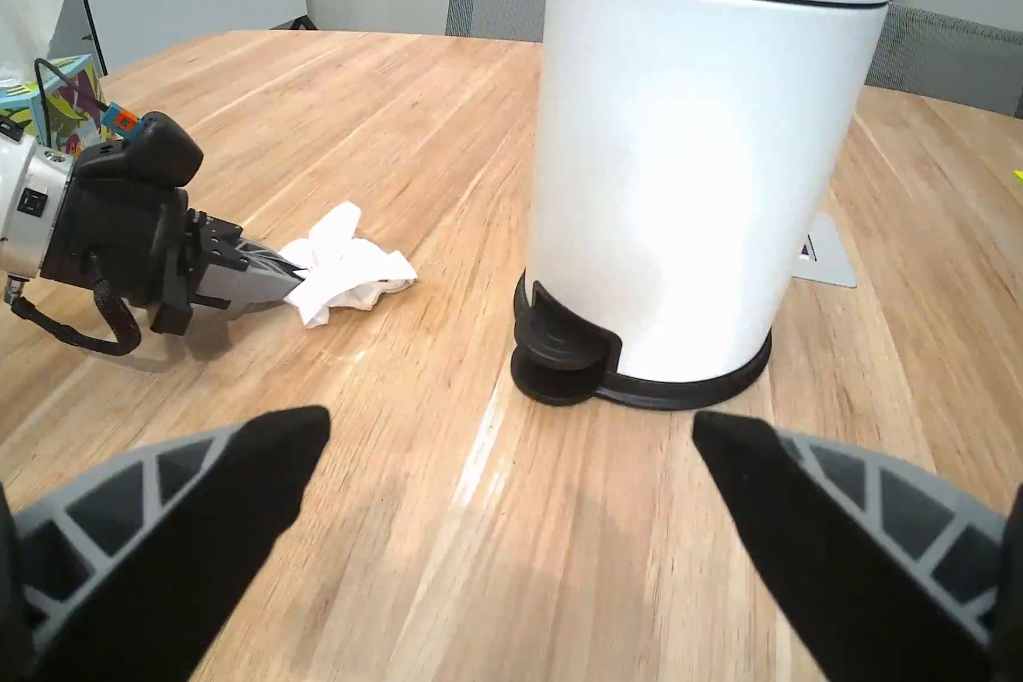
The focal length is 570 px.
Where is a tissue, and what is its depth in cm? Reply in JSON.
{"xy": [347, 273], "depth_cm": 39.6}
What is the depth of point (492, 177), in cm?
57.0
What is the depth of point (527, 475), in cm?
30.0
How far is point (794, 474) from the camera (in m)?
0.080
